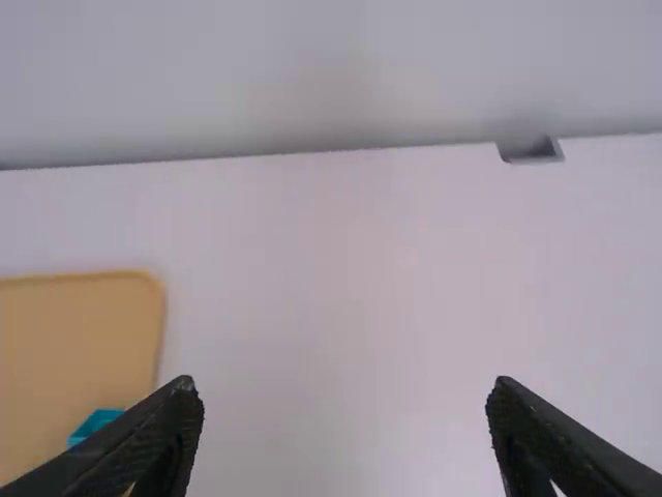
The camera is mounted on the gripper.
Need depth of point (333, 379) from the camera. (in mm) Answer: 313 mm
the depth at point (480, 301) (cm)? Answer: 34 cm
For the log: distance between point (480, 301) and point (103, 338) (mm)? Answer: 314 mm
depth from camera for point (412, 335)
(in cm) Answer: 33 cm
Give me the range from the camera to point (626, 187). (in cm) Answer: 40 cm
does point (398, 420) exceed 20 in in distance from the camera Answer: no
